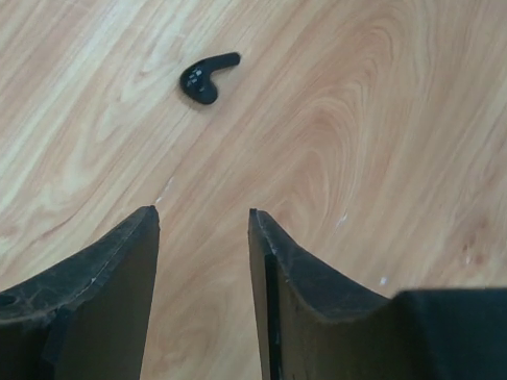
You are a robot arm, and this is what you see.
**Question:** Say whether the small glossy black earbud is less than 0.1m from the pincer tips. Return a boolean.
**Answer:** true

